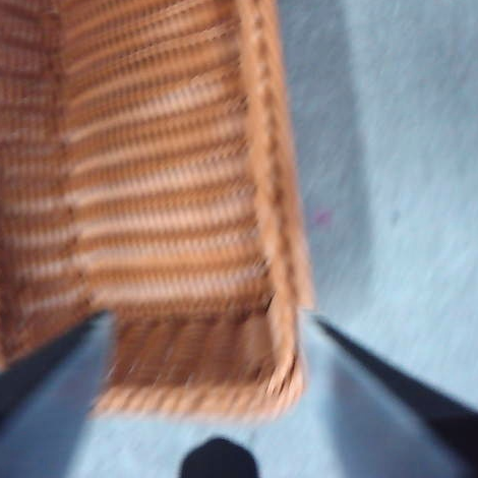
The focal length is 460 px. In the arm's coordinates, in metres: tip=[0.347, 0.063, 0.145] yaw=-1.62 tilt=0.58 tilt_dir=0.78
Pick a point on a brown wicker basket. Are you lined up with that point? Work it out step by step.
Brown wicker basket: at (127, 119)
Where the gripper would land: (213, 321)
Offset right in the picture ≈ -0.116 m
Offset up in the picture ≈ 0.097 m
Picture right, in the arm's axes = (cos(yaw), sin(yaw)) = (cos(-1.62), sin(-1.62)) = (-0.049, -0.999)
Picture up, in the arm's axes = (-sin(yaw), cos(yaw)) = (0.999, -0.049)
Move = offset right × picture right + offset up × picture up = -0.116 × (-0.049, -0.999) + 0.097 × (0.999, -0.049) = (0.103, 0.111) m
New position = tip + move = (0.347, 0.063) + (0.103, 0.111) = (0.450, 0.174) m
Length of the move = √(0.103² + 0.111²) = 0.151 m
Lined up (within 0.02 m)? 0.151 ≥ 0.02, so no
